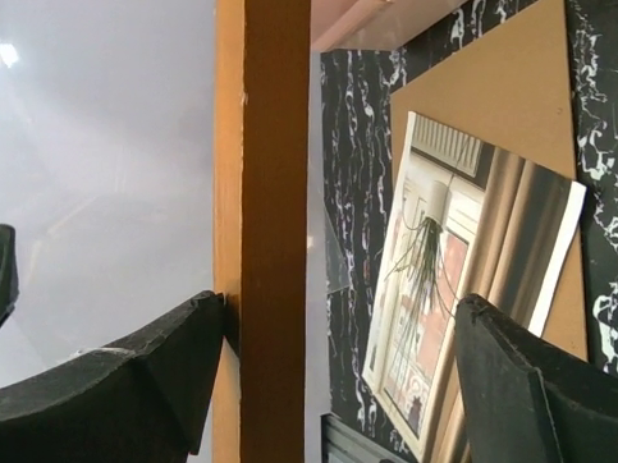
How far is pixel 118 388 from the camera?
8.7cm

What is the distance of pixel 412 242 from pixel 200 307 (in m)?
0.570

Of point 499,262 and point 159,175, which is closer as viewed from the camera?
point 499,262

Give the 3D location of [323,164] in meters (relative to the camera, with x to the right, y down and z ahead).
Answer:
(0.027, -0.115, 0.959)

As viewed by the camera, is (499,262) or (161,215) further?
(161,215)

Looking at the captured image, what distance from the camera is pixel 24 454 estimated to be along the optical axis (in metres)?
0.064

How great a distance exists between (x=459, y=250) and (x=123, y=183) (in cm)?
52.8

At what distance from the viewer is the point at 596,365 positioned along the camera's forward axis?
1.377 feet

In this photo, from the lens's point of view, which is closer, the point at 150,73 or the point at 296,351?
the point at 296,351

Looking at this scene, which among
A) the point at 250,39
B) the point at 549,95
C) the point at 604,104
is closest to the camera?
the point at 250,39

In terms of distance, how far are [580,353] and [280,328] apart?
1.252ft

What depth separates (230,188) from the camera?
14.5 cm

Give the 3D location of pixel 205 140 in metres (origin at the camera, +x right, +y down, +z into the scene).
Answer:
(-0.163, -0.146, 0.912)

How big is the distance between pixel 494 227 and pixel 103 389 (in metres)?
0.498

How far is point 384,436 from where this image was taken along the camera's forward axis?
29.65 inches

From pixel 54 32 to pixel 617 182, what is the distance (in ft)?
2.595

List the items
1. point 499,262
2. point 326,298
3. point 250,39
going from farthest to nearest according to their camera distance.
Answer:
point 326,298, point 499,262, point 250,39

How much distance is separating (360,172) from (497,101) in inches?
12.42

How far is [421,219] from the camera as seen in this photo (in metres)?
0.658

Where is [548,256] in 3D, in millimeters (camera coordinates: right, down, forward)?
(209, 22, 464)

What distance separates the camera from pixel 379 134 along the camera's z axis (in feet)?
2.526

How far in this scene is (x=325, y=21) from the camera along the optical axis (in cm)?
60.4

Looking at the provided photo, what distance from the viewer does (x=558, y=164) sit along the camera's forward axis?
454 millimetres
